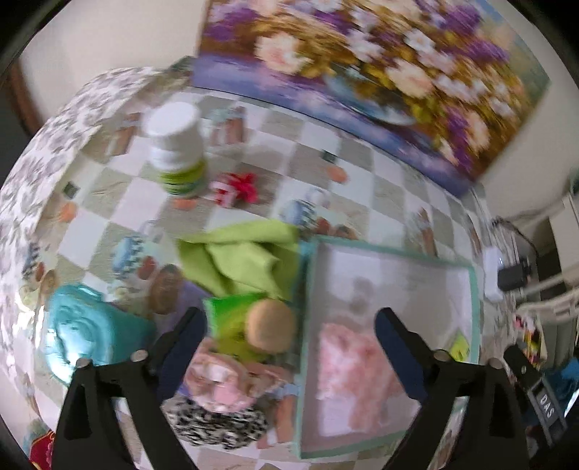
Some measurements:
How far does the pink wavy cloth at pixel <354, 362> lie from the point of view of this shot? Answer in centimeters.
17.6

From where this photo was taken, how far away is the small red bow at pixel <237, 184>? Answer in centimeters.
23.1

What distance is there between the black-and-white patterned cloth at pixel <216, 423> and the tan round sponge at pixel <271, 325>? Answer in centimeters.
10.7

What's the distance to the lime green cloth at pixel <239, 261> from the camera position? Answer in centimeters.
19.1

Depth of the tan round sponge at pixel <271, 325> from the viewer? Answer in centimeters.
17.2

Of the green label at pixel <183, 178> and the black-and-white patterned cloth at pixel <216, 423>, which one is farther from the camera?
green label

